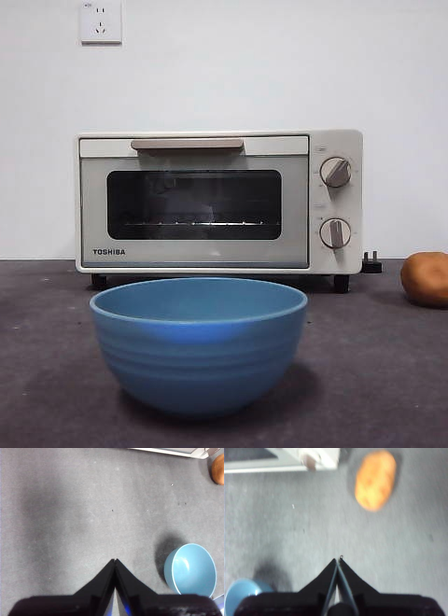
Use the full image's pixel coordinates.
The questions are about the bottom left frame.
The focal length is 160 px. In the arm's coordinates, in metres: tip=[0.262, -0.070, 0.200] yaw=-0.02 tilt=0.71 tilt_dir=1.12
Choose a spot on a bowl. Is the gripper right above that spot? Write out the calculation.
Bowl: at (190, 569)
Going straight down, the gripper lands at: (80, 574)
Error right in the picture: about 0.251 m
Error up in the picture: about 0.010 m
Picture right, in the arm's axes = (cos(yaw), sin(yaw)) = (cos(-0.02), sin(-0.02)) = (1.000, -0.020)
Picture up, in the arm's axes = (-sin(yaw), cos(yaw)) = (0.020, 1.000)
Move = error right * picture right + error up * picture up = 0.251 * (1.000, -0.020) + 0.010 * (0.020, 1.000) = (0.251, 0.005) m
New position = tip + move = (0.262, -0.070) + (0.251, 0.005) = (0.513, -0.065) m
Distance to move = sqrt(0.251^2 + 0.005^2) = 0.251 m
Lined up (within 0.02 m)? 0.251 >= 0.02, so no
